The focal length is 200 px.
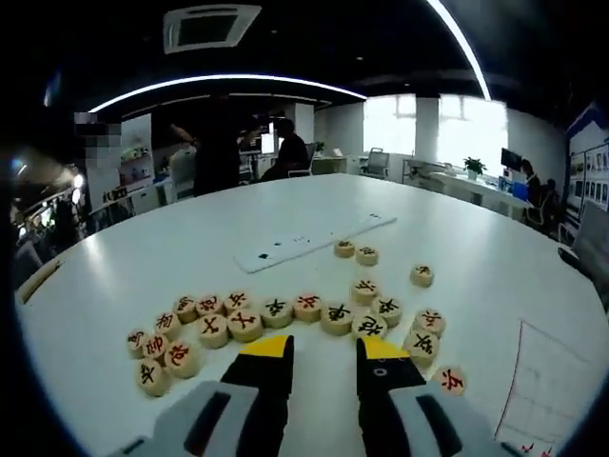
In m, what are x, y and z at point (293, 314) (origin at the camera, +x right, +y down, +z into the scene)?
(-0.021, 0.056, 0.160)

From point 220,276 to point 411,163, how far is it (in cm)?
491.7

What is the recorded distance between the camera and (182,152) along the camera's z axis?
1660 millimetres

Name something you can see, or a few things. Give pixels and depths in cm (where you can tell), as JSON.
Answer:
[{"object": "chessboard", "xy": [557, 380]}, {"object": "white table", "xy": [191, 239], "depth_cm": 29.9}, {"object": "long white strip", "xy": [314, 240], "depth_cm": 29.0}]

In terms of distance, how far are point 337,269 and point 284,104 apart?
678.5cm

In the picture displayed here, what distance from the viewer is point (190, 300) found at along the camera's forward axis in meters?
0.153

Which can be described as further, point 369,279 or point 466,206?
point 466,206

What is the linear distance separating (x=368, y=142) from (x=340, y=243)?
224.89 inches

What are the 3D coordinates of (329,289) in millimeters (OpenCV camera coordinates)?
(11, 42, 190)

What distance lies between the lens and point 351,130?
5267 millimetres

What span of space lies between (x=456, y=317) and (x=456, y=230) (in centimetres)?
25.3

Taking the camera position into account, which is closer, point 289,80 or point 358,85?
point 289,80

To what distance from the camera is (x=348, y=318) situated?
0.469ft

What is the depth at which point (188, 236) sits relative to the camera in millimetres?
311

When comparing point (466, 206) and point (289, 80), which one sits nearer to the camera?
point (466, 206)

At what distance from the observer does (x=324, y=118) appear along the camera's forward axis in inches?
230.82

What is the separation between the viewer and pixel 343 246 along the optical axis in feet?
0.834

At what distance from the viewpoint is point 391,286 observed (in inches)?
7.61
